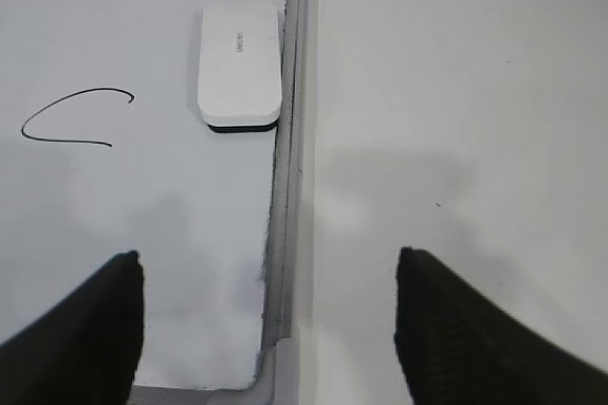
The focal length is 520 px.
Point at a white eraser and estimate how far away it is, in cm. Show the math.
Location: (240, 62)
Opposite edges: (199, 63), (280, 63)
Apparent size = 280 - 199 = 81 px
Actual size: about 6.0 cm
Distance from the camera = focal length * actual size / apparent size = 520 * 6.0 / 81 = 38.5 cm
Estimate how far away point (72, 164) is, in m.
0.365
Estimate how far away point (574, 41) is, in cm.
44.7
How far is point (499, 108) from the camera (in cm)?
40.4
